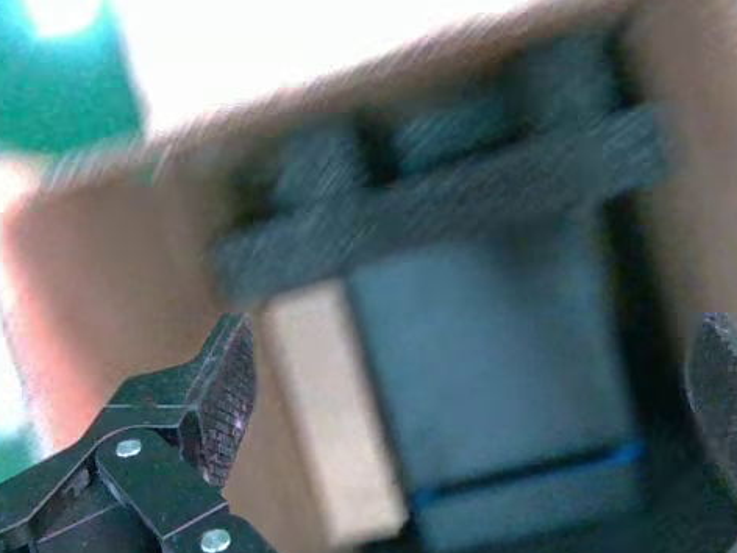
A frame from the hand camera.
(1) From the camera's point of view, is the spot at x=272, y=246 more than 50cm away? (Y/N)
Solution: N
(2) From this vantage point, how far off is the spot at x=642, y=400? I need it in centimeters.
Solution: The spot at x=642, y=400 is at a depth of 50.3cm.
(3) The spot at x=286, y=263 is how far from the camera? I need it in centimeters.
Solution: Along the camera's viewing axis, the spot at x=286, y=263 is 38.5cm out.
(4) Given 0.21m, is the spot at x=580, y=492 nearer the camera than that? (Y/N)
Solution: N
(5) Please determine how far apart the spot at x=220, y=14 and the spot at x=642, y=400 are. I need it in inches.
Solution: Between the spot at x=220, y=14 and the spot at x=642, y=400, the distance is 16.6in.
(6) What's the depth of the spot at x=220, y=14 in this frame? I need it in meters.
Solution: The estimated depth of the spot at x=220, y=14 from the camera is 0.497m.
